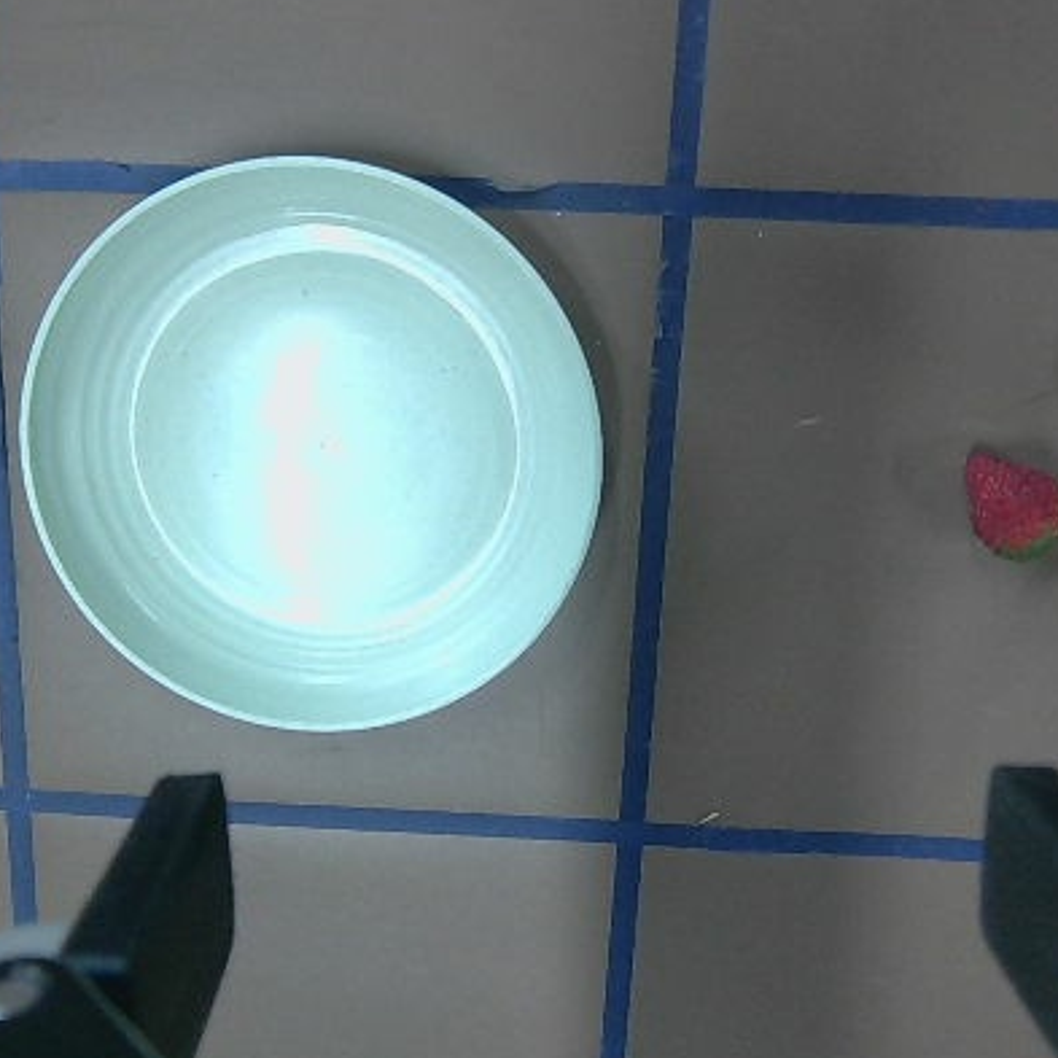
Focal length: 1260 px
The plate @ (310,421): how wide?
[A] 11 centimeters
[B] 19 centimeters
B

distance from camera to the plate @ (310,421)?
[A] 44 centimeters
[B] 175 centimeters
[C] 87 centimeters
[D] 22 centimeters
A

